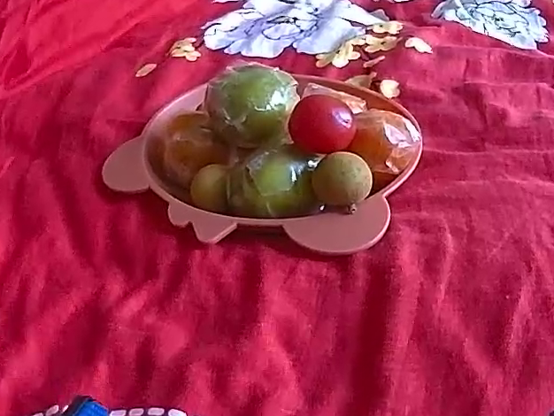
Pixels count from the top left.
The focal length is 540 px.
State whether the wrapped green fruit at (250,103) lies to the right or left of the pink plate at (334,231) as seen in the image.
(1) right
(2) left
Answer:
2
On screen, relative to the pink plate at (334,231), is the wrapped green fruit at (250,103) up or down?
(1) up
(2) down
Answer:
1
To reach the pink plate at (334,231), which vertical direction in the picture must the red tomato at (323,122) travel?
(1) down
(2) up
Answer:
1
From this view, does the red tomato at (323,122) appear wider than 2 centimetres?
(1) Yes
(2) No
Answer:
1
